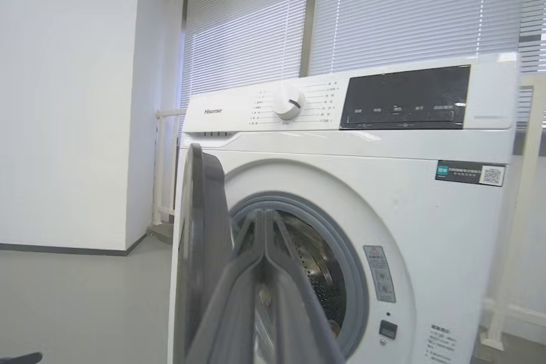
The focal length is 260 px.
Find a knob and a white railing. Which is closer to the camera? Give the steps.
Knob: at (288, 97), depth ≈ 41.7 cm
White railing: at (504, 309), depth ≈ 80.9 cm
Compare the depths: 41.7 < 80.9
Answer: knob
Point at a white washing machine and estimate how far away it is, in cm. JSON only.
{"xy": [367, 151], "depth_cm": 35.3}
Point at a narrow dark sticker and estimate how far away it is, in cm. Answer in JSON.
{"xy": [479, 173], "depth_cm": 27.8}
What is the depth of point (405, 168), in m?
0.324
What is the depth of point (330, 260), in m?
0.387
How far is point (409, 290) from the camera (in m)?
0.327
